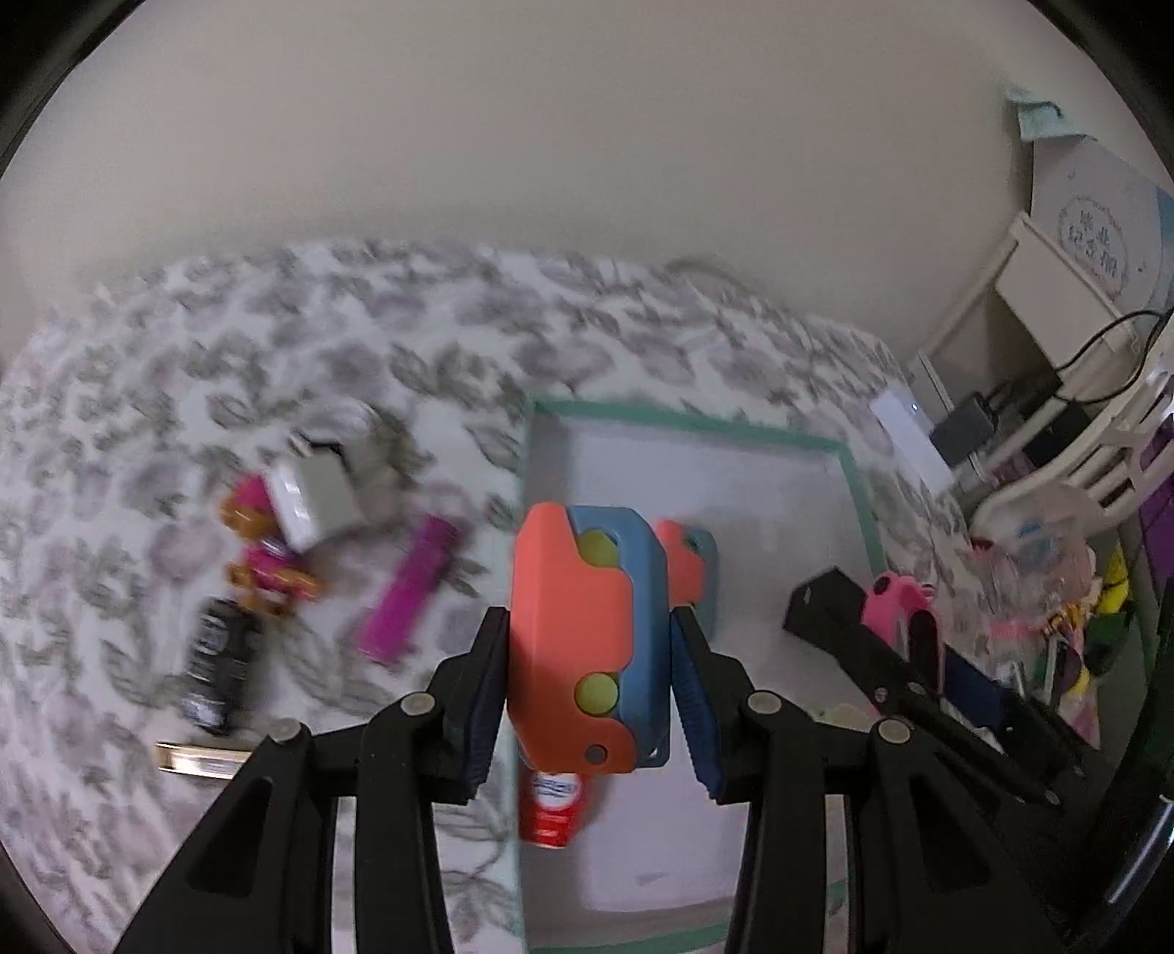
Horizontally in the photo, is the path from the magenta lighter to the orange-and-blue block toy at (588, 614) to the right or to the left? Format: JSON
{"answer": "right"}
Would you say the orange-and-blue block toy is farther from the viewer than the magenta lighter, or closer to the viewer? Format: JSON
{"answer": "closer"}
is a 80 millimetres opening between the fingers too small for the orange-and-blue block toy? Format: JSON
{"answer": false}
